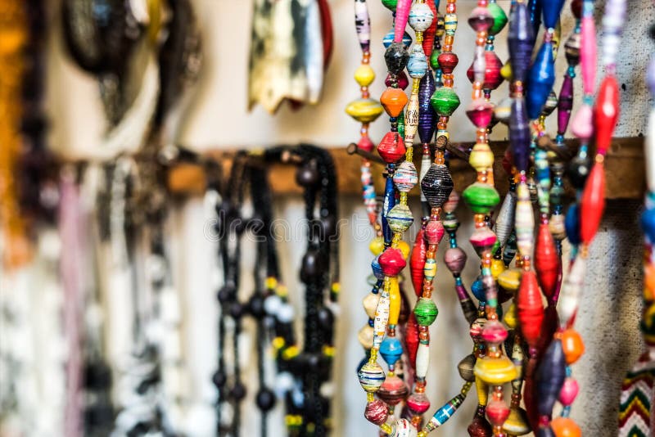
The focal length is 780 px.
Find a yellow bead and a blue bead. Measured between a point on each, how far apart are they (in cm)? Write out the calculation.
Yellow bead: at (364, 110), depth ≈ 32.3 cm
Blue bead: at (540, 80), depth ≈ 27.4 cm
Gap in the image plane ≈ 6.0 cm
Depth gap = 32.3 - 27.4 = 4.9 cm
Straight-line distance = sqrt(gap in the image plane^2 + depth gap^2) = sqrt(6.0^2 + 4.9^2) = 7.7 cm
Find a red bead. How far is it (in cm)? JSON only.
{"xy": [592, 203], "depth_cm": 26.0}
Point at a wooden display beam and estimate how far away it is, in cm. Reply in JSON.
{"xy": [460, 169], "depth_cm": 32.4}
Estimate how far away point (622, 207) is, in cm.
30.5
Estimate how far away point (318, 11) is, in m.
0.373
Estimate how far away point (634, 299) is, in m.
0.306
